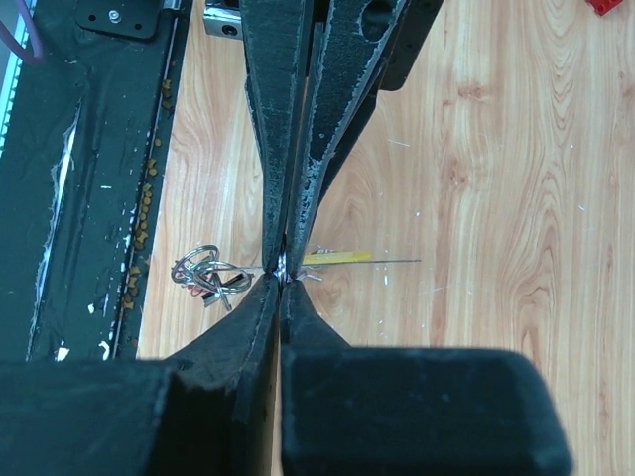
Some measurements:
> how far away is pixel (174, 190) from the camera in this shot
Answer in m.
0.373
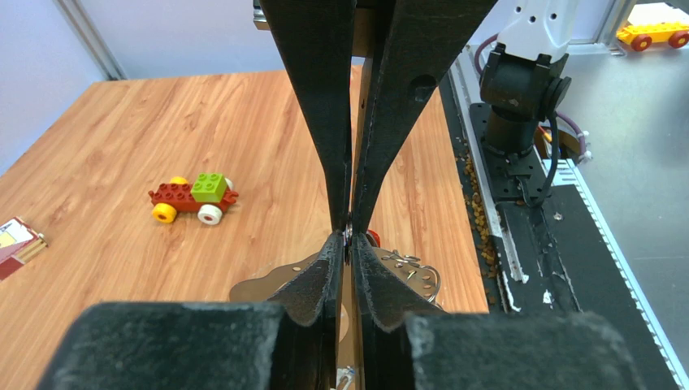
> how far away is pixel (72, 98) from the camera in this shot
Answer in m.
0.687
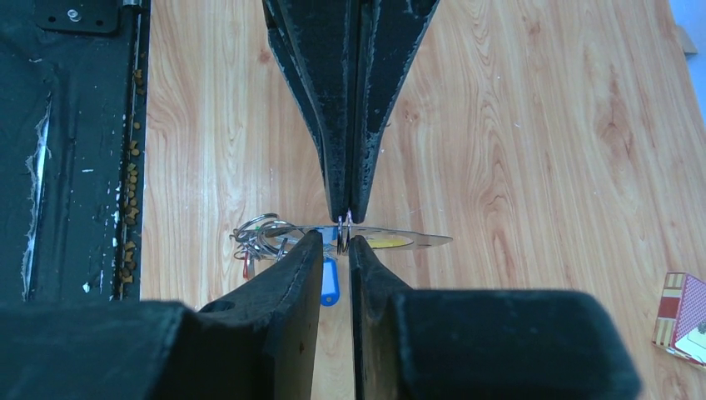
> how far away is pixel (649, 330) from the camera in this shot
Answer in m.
0.404
